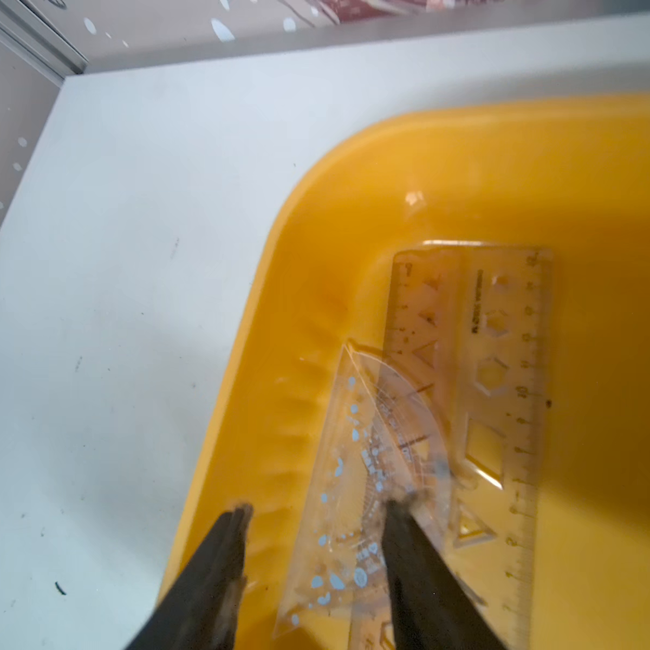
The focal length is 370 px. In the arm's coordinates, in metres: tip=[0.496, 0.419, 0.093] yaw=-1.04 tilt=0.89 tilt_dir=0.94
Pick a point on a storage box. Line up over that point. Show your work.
Storage box: pixel (296, 225)
Where the gripper would land: (382, 502)
Error right in the image ≈ -0.010 m
Error up in the image ≈ 0.093 m
Image right, in the arm's axes = (cos(yaw), sin(yaw)) = (cos(-1.04), sin(-1.04)) = (0.506, -0.862)
Image up, in the arm's axes = (-sin(yaw), cos(yaw)) = (0.862, 0.506)
Move = error right × image right + error up × image up = -0.010 × (0.506, -0.862) + 0.093 × (0.862, 0.506) = (0.075, 0.056) m
Goal = tip + move = (0.496, 0.419) + (0.075, 0.056) = (0.571, 0.475) m
Distance to move = √(0.075² + 0.056²) = 0.094 m
Already lined up (within 0.02 m)? 0.094 ≥ 0.02, so no
